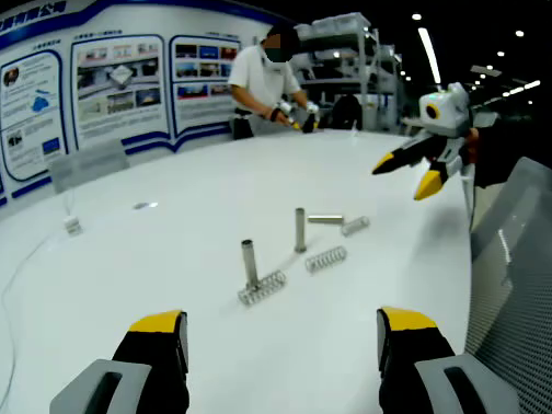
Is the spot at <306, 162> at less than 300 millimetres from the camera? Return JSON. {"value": false}
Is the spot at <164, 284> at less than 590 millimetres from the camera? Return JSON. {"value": true}
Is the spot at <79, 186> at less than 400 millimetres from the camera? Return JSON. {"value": false}
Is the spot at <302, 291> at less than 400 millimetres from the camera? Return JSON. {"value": true}
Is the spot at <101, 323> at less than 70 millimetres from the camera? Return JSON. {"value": false}
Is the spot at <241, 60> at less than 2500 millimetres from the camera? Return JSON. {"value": true}
